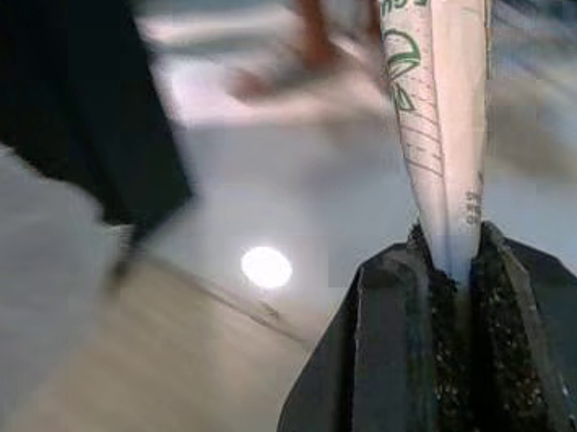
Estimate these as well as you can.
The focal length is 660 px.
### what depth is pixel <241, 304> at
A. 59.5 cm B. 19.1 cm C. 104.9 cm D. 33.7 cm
C.

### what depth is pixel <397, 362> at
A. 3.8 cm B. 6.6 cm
B.

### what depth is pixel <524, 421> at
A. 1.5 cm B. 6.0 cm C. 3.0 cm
B.

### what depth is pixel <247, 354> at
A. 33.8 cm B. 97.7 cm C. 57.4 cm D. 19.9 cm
B.

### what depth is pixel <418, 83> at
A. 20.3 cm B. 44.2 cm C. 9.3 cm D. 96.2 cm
C.

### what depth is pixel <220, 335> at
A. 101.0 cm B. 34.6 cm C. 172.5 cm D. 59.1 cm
A.

